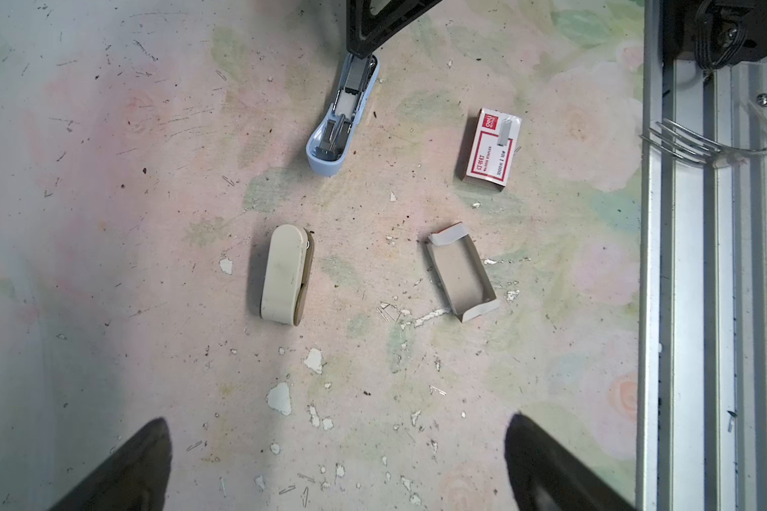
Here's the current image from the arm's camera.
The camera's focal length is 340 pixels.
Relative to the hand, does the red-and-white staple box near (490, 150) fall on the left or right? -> right
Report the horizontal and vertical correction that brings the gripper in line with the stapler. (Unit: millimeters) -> right: 4 mm, then up: 35 mm
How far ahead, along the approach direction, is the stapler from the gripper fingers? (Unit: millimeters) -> 196 mm
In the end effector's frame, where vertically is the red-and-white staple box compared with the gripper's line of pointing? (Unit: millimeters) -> up: 26 mm
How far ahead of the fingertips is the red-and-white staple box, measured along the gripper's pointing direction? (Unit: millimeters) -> 188 mm
